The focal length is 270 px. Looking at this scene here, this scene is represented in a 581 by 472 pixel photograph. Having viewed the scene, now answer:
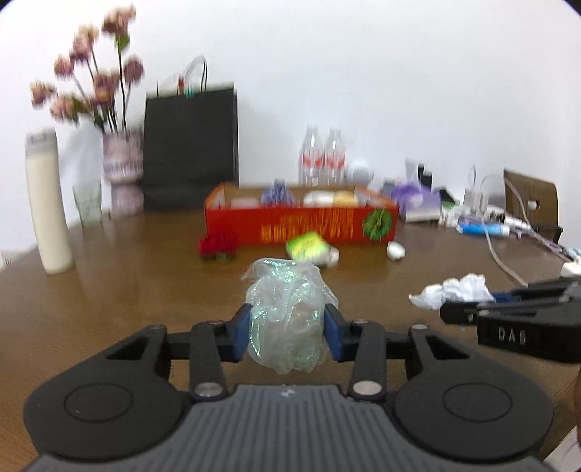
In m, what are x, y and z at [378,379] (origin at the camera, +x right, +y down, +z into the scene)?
(0.024, 0.036, 0.064)

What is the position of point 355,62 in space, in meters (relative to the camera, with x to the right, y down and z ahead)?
(0.200, -0.546, 0.668)

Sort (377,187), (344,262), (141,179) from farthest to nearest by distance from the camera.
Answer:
(377,187) > (141,179) > (344,262)

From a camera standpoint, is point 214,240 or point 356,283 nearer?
point 356,283

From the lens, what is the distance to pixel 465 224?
57.5 centimetres

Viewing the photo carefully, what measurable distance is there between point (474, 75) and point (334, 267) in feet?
3.150

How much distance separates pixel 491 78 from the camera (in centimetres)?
68.6

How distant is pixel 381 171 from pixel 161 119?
0.656 metres

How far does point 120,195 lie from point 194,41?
500 mm

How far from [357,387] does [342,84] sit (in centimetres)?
82.2

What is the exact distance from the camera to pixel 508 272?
1.126ft

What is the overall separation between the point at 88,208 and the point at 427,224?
846mm

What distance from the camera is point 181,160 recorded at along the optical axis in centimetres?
62.6

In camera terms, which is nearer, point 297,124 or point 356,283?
point 356,283

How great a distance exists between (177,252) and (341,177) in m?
0.503

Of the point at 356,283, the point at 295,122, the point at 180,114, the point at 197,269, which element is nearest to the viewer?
the point at 356,283

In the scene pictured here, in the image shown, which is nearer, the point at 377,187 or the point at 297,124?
the point at 297,124

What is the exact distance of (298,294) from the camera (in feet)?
0.448

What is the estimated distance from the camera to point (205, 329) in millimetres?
95

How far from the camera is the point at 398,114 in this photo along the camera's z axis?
734 mm

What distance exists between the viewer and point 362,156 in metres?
0.775

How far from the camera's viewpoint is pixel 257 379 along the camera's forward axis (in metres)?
0.181

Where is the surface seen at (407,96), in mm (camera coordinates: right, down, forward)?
(375, -469, 713)
